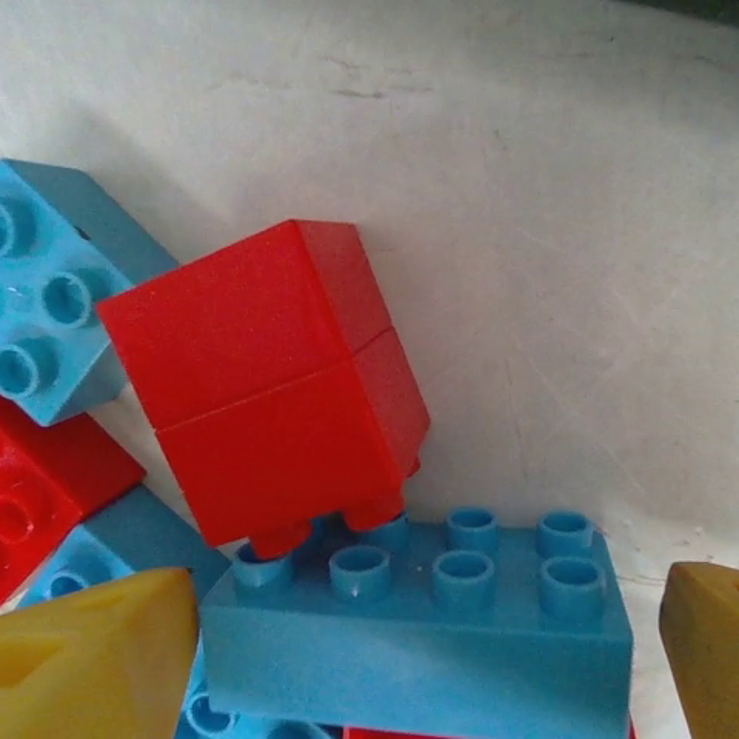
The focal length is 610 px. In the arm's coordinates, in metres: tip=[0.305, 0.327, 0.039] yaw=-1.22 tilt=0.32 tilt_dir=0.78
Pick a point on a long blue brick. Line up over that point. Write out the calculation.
Long blue brick: pixel (425, 639)
Going straight down, the gripper lands at: (427, 599)
Gap right in the image: about 0.001 m
Gap up in the image: about -0.001 m
Image right, in the arm's axes = (cos(yaw), sin(yaw)) = (cos(-1.22), sin(-1.22)) = (0.344, -0.939)
Image up, in the arm's axes = (-sin(yaw), cos(yaw)) = (0.939, 0.344)
Move = gap right * image right + gap up * image up = 0.001 * (0.344, -0.939) + (-0.001) * (0.939, 0.344) = (-0.001, -0.001) m
Goal = tip + move = (0.305, 0.327) + (-0.001, -0.001) = (0.304, 0.326) m
Distance to move = sqrt((-0.001)^2 + (-0.001)^2) = 0.001 m
Lined up already (within 0.02 m)? 0.001 < 0.02, so yes
